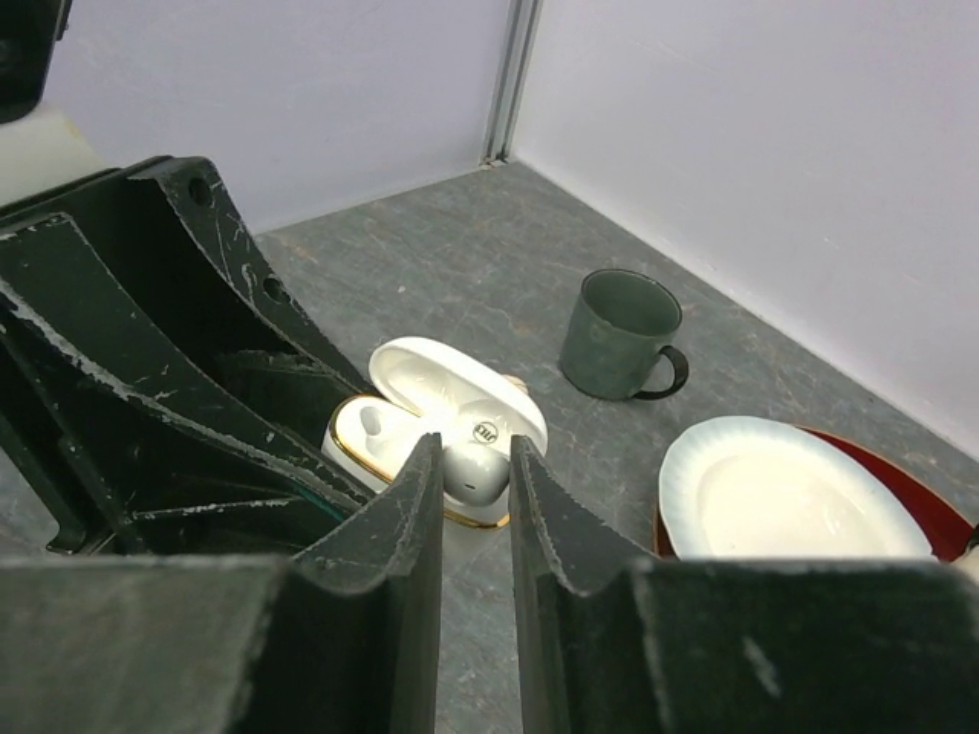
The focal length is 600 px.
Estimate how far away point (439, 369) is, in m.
0.160
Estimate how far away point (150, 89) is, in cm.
54.2
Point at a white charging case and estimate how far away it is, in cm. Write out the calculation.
Location: (439, 390)
Endpoints: (328, 429), (515, 385)
Size in pixels = √((515 − 328)² + (429 − 385)²) = 192 px
Real size ≈ 5.0 cm
Depth = focal length × real size ÷ size in pixels = 600 × 5.0 ÷ 192 = 15.6 cm
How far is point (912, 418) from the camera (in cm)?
61.9
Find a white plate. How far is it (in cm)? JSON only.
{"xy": [753, 488], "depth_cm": 47.8}
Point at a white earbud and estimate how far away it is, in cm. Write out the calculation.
Location: (478, 470)
Endpoints: (476, 442), (476, 506)
Size in pixels = 506 − 442 = 64 px
Real size ≈ 1.5 cm
Depth = focal length × real size ÷ size in pixels = 600 × 1.5 ÷ 64 = 14.1 cm
